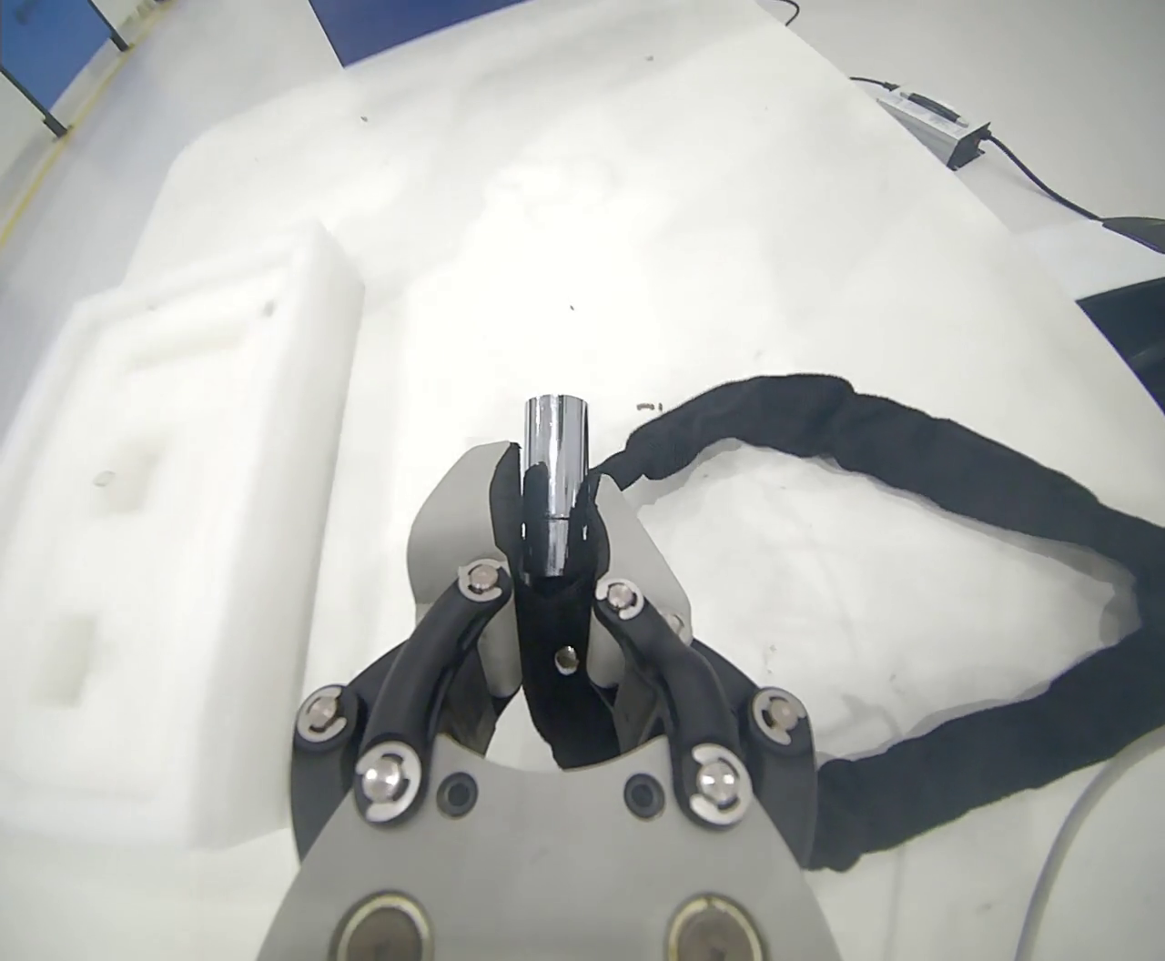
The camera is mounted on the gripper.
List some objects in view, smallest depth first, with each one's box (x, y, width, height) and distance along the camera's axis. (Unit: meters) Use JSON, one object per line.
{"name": "white foam block", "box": [0, 227, 363, 619], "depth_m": 0.210}
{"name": "silver power adapter", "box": [877, 87, 112, 83], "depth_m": 0.942}

